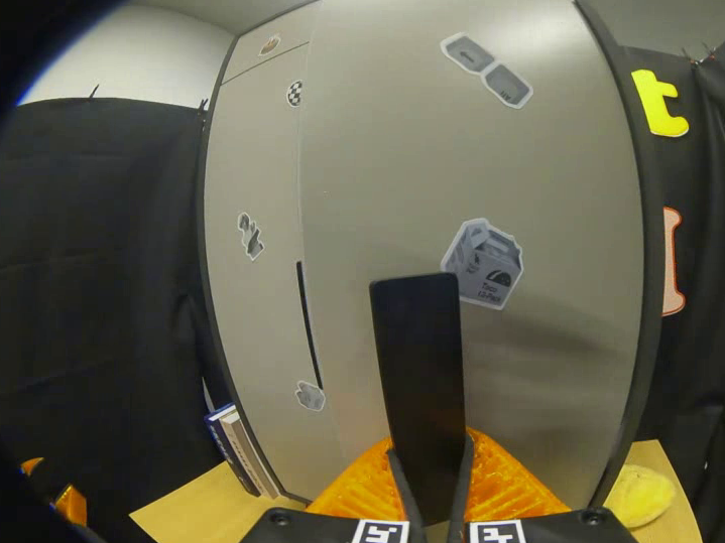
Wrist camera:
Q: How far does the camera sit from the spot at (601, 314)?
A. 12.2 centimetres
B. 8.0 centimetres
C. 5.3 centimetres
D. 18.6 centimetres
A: A
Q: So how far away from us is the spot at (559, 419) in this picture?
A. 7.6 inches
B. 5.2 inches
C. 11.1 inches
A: B
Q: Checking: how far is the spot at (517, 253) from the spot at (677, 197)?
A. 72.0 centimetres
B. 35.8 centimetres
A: A
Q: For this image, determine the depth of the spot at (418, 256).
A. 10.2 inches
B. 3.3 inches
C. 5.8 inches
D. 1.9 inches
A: C
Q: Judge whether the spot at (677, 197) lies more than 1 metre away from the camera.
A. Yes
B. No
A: B
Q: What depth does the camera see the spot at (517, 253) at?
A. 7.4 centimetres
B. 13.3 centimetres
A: B
